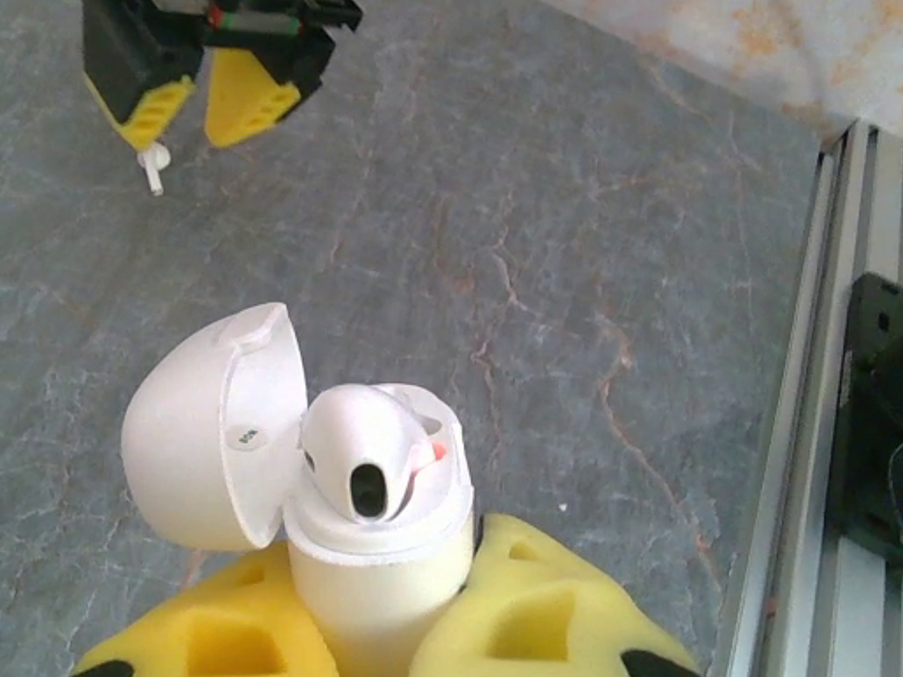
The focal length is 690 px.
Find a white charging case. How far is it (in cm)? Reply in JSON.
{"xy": [376, 570], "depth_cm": 6.6}
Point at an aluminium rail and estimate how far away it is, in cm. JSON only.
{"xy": [805, 438], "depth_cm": 35.4}
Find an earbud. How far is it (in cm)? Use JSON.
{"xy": [151, 171], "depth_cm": 36.3}
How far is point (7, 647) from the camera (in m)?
0.227
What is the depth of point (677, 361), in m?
0.367
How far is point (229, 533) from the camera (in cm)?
6.9
